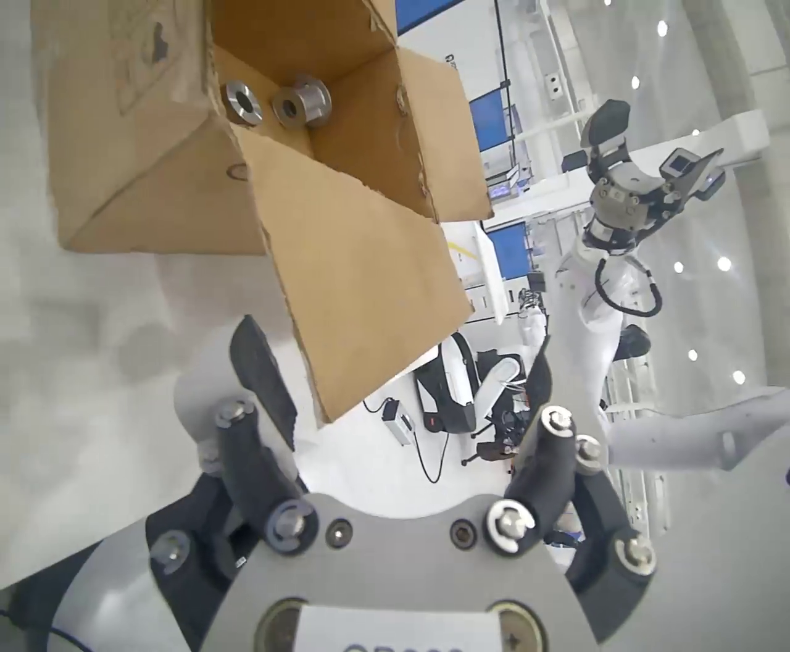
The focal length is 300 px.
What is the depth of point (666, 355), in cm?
438.7
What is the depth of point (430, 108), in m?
0.394
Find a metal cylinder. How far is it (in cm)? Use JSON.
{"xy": [303, 105], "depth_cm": 33.8}
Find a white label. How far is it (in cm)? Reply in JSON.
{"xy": [324, 628], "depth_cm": 4.5}
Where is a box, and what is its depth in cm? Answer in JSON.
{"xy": [347, 202], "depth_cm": 16.6}
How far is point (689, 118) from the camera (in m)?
3.401
